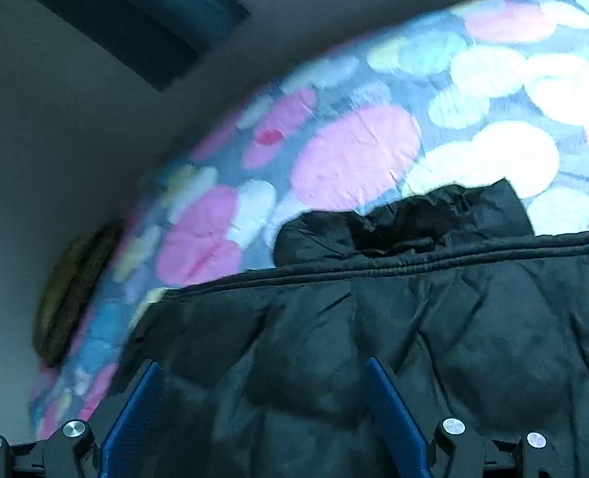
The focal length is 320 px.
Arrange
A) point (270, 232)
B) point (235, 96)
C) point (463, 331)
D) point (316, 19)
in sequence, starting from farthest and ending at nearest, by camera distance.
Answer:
point (235, 96), point (316, 19), point (270, 232), point (463, 331)

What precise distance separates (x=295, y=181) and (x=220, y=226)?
12.3cm

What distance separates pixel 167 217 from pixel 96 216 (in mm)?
677

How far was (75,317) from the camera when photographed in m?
0.60

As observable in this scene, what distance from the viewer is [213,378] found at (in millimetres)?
180

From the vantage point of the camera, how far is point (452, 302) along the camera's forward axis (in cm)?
14.4

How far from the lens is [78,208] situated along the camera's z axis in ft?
3.14

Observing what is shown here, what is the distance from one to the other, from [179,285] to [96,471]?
37.8 centimetres

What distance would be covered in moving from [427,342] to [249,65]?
72.3 cm

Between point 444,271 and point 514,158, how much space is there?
0.15 meters

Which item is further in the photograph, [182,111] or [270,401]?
[182,111]

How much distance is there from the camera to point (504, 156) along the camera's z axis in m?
0.23

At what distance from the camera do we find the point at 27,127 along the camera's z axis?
77.5 cm

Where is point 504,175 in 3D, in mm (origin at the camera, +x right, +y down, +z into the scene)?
(173, -58, 218)

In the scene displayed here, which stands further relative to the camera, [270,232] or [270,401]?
[270,232]

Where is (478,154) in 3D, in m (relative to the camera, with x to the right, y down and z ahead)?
(0.164, -0.080, 0.245)

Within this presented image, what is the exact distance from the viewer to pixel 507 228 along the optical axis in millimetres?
162

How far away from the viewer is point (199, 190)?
53.4 centimetres

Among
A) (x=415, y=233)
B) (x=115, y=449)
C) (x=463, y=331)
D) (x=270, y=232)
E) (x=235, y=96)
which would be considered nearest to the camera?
(x=115, y=449)

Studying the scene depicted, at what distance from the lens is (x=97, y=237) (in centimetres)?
69.4

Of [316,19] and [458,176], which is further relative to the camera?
[316,19]

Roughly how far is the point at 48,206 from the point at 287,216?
0.98m

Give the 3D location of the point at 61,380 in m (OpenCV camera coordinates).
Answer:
(-0.521, 0.301, 0.517)
